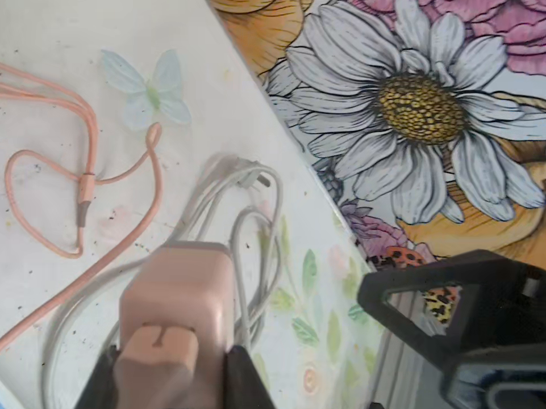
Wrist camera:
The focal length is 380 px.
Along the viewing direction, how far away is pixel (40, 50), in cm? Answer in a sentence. In camera coordinates, pixel (40, 50) has a depth of 28.3 centimeters.
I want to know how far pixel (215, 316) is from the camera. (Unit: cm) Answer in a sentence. Pixel (215, 316) appears at a camera distance of 8.9 centimeters.
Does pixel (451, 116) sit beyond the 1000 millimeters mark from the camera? No.
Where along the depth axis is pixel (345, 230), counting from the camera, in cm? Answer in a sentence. Relative to the camera, pixel (345, 230) sits at a depth of 58.6 centimeters.
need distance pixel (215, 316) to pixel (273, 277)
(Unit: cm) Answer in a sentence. Measured in 3D, the distance from pixel (215, 316) to pixel (273, 277) is 36.2 centimeters.
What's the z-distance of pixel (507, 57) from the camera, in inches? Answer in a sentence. Pixel (507, 57) sits 18.7 inches from the camera.
